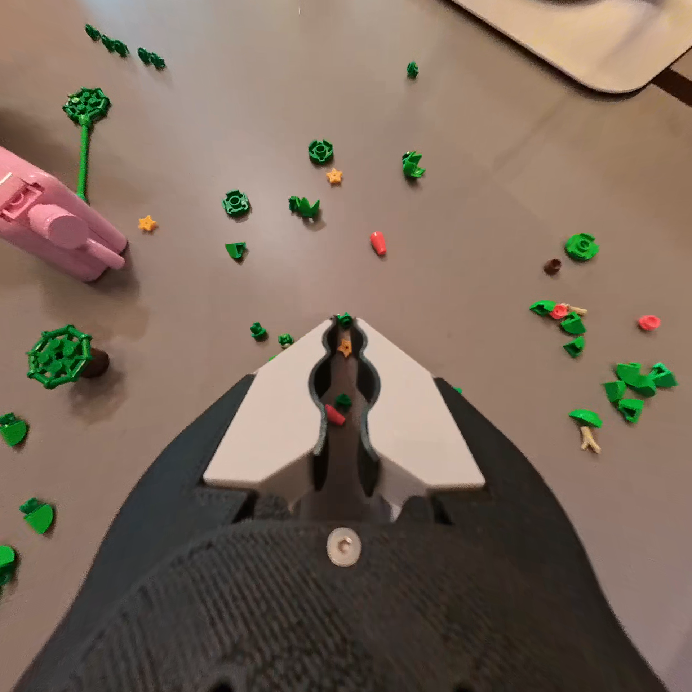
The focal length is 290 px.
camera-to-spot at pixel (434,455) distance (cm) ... 7.0
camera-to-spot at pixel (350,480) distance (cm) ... 13.5
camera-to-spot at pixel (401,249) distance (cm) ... 16.7
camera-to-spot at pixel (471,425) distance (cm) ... 7.7
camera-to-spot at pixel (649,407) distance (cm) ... 14.0
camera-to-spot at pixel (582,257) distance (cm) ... 15.9
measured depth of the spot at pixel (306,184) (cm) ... 18.1
